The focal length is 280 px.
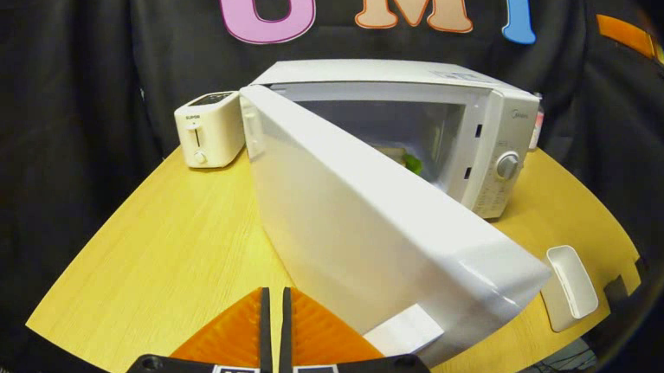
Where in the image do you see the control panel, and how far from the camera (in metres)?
(502, 151), 0.331 metres

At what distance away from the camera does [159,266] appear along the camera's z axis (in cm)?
31.6

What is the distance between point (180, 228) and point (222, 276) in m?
0.137

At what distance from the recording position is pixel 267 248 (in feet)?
1.214

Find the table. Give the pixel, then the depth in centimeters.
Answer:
(155, 264), 31.9 centimeters

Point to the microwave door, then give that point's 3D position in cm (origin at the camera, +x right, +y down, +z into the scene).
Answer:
(364,229), at (1.7, 2.5, 14.0)

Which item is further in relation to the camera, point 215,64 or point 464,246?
point 215,64

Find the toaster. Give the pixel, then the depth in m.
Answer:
(209, 130), 0.507 m

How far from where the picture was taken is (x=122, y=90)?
1.893ft

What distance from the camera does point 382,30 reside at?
602mm

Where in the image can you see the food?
(411,161)

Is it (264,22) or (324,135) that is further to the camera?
(264,22)

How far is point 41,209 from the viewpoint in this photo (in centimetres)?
35.4

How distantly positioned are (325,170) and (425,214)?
6.7cm

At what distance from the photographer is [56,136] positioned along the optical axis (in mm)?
384

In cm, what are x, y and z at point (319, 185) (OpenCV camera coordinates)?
(-0.8, -0.1, 17.3)

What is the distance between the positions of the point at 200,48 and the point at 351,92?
1.919 feet

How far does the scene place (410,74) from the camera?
12.69 inches

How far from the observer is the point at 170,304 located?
266 mm

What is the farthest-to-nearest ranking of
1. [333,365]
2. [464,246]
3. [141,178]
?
[141,178], [464,246], [333,365]

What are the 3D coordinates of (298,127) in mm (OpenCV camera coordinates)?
(-23, -48, 193)

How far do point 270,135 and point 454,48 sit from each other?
680mm
